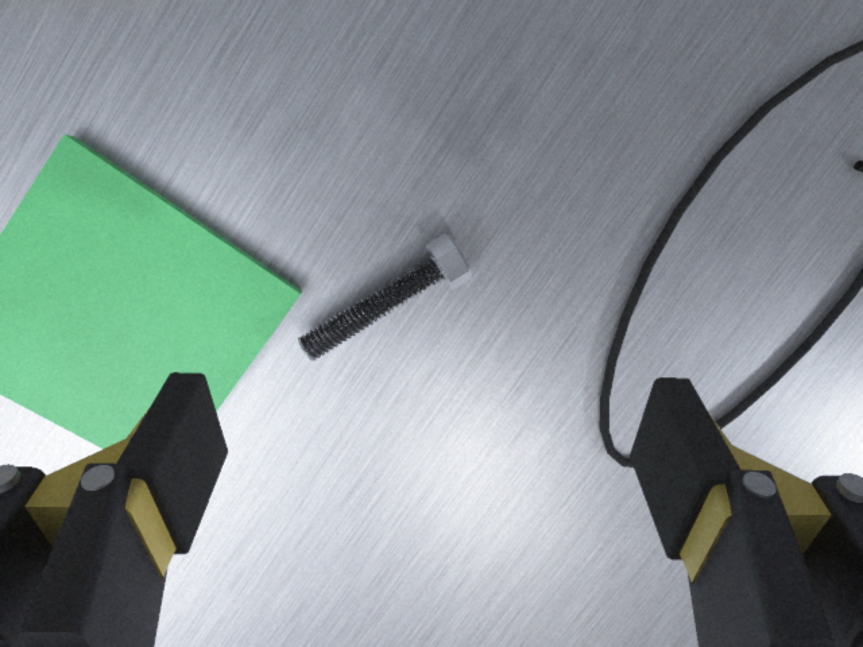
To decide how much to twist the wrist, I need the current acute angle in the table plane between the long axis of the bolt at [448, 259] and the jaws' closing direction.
31 degrees
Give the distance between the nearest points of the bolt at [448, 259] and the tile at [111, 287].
0.3 inches
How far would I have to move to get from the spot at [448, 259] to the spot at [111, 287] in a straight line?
4.2 inches
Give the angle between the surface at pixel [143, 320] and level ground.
0 degrees
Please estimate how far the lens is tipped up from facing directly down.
16 degrees
